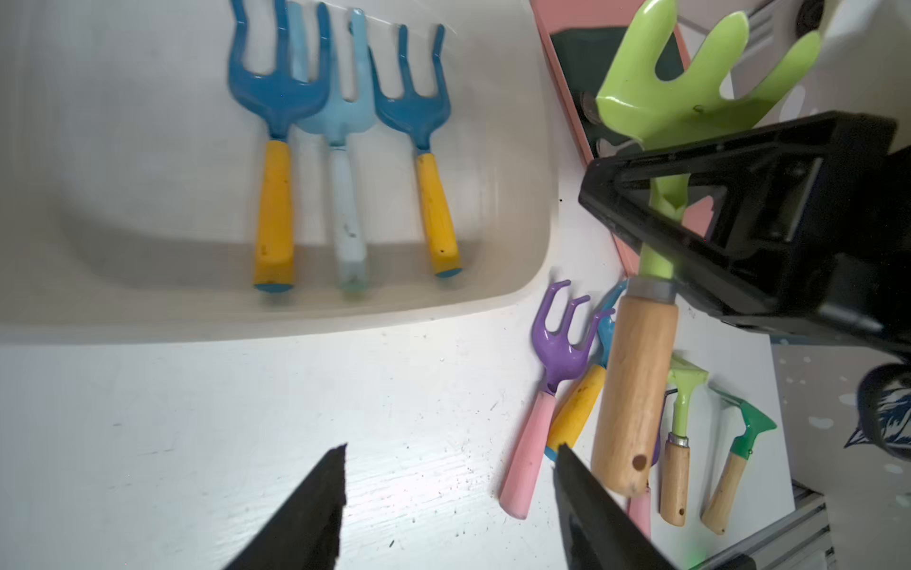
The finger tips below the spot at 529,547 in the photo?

No.

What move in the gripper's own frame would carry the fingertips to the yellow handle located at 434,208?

Using the gripper's own axes, the move from the fingertips to the yellow handle located at 434,208 is 0.013 meters left, 0.014 meters up and 0.209 meters forward.

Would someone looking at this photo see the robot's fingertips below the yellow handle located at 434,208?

Yes.

